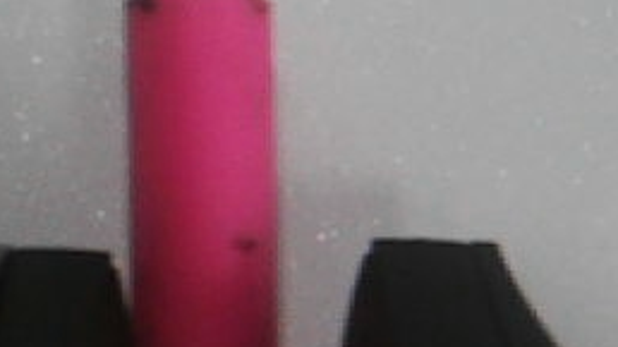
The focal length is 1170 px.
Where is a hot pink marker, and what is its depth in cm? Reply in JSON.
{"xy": [197, 278], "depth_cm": 10.7}
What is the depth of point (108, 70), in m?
0.127
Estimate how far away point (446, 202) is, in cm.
12.5
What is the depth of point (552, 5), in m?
0.127
